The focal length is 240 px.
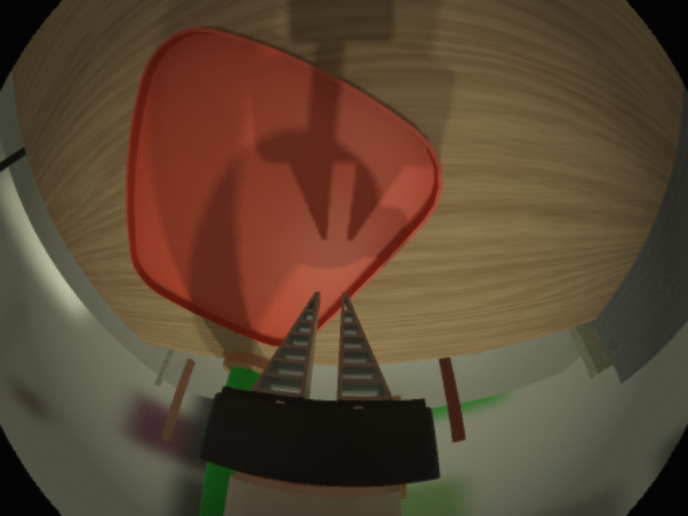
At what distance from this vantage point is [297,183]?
5.70 inches

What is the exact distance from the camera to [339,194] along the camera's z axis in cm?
14.9

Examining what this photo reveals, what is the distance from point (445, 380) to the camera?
1.507 meters

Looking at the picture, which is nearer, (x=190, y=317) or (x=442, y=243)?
(x=442, y=243)

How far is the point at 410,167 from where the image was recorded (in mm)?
135

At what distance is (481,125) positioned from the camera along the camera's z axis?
0.377 ft

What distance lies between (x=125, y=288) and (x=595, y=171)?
0.560 metres

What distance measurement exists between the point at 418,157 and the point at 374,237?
6.4cm

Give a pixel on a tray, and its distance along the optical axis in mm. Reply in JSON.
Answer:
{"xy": [265, 183], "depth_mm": 145}

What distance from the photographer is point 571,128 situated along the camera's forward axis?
9.9 centimetres

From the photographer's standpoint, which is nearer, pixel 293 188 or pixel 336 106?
pixel 336 106

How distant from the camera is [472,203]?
0.494 ft

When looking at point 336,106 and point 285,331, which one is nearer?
point 336,106

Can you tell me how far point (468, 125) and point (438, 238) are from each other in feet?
0.283

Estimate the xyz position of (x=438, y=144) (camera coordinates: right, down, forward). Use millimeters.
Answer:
(58, -70, 127)

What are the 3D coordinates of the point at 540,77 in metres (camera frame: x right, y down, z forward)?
(0.129, -0.118, 0.084)

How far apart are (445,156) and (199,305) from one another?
27.8cm

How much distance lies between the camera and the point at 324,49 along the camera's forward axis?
94mm
